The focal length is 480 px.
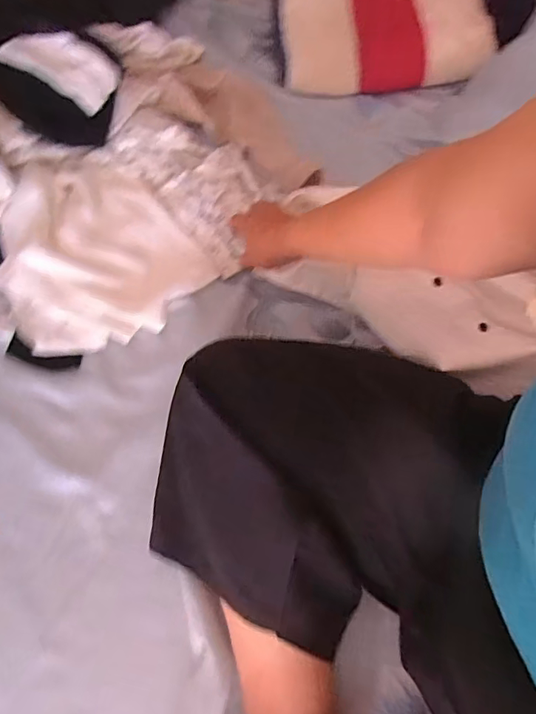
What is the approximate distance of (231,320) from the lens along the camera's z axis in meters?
0.629

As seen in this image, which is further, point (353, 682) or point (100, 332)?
point (100, 332)

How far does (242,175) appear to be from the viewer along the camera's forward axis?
706 millimetres

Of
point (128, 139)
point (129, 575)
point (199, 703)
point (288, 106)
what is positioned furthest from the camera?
point (288, 106)

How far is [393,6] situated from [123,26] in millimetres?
437

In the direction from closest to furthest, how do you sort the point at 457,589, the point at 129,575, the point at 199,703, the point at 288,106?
the point at 457,589, the point at 199,703, the point at 129,575, the point at 288,106

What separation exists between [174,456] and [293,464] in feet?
0.398

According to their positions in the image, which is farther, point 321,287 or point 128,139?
point 128,139

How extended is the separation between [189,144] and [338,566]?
58.2cm

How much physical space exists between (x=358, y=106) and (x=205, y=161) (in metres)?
0.280

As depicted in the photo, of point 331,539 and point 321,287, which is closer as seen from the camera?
point 331,539

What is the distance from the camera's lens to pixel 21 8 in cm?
67.4

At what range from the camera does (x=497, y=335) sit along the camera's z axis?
606 mm

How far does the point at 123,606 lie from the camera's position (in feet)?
1.620

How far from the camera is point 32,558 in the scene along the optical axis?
1.661ft

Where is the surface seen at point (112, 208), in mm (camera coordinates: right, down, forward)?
(-213, -202, 642)

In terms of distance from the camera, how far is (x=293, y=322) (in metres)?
0.640

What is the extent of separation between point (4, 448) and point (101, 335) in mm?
173

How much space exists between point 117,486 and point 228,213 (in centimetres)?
39.6

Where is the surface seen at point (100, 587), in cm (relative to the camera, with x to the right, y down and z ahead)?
(-17.6, 24.2, 50.2)

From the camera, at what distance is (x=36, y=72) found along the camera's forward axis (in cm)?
61.1

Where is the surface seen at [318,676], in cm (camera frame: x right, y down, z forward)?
(4.2, 27.3, 42.3)

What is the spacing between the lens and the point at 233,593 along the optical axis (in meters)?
0.435
